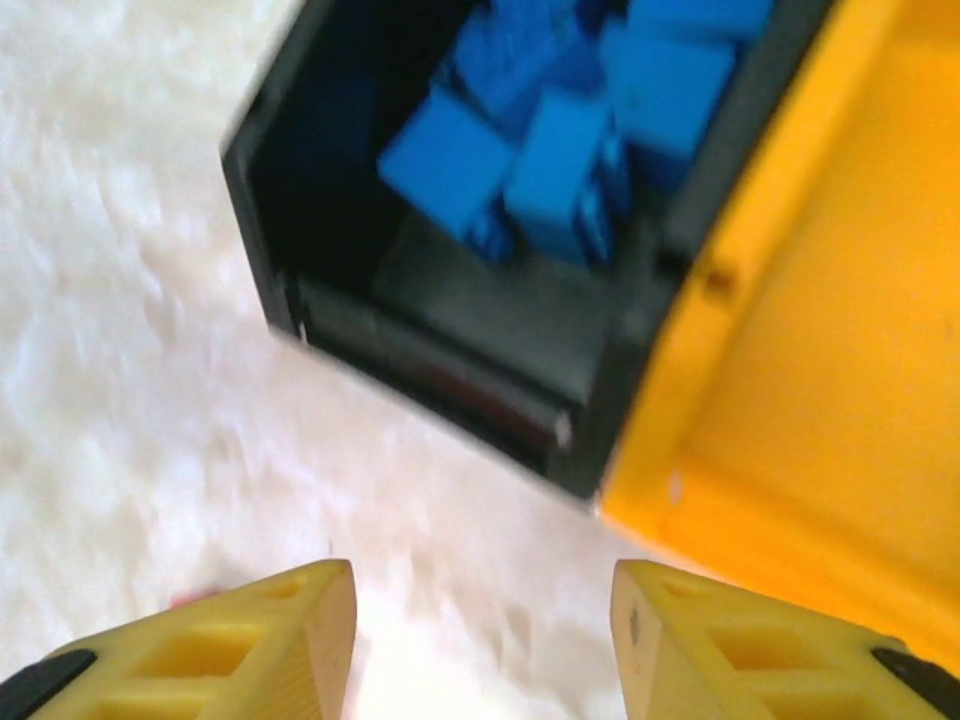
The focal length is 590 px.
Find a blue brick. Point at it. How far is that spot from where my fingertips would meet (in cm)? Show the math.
Where the fingertips would meet: at (484, 589), depth: about 9.3 cm
Blue brick: at (447, 164), depth: about 18.0 cm
Forward = object depth - fingertip depth = 18.0 - 9.3 = 8.7 cm
Right of the fingertips: about -1.1 cm
Down from the fingertips: about -9.7 cm
Straight-line distance = sqrt(forward^2 + right^2 + down^2) = sqrt(8.7^2 + (-1.1)^2 + (-9.7)^2) = 13.1 cm
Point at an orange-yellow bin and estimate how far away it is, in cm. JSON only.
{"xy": [788, 458], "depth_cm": 16.9}
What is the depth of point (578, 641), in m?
0.183
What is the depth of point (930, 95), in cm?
17.1
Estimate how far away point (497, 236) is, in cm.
18.9
